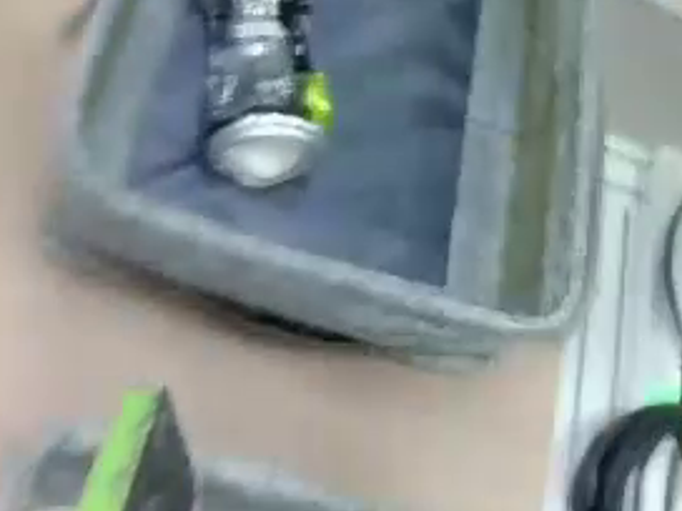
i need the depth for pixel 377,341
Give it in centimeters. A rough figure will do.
38 cm or so.

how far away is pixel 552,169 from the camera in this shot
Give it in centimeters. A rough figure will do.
The camera is 43 cm from pixel 552,169.

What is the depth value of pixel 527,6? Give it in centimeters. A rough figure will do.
I'd estimate 50 cm.

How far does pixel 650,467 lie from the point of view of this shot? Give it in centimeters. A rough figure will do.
Approximately 59 cm.

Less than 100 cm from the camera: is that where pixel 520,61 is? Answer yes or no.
Yes.

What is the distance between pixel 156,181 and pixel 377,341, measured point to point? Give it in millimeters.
It's about 123 mm.

